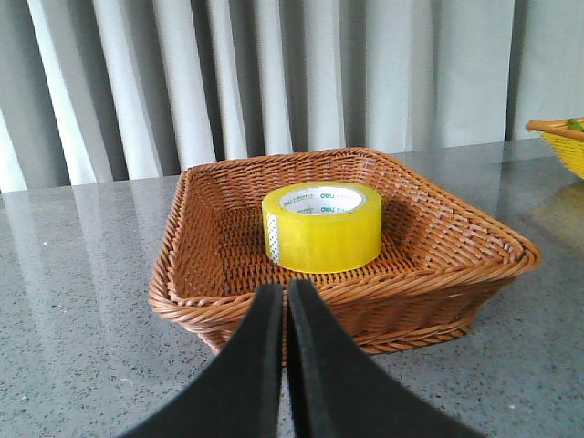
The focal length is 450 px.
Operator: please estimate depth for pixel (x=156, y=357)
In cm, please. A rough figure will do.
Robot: Approximately 30 cm.
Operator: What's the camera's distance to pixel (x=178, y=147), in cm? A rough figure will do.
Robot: Somewhere near 76 cm.
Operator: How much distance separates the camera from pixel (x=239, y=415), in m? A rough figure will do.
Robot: 0.06 m from the camera.
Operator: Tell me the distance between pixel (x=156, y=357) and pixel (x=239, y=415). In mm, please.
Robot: Around 269 mm, point to point.
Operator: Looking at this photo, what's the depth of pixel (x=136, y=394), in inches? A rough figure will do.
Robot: That's 11 in.
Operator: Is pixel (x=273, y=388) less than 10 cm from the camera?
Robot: yes
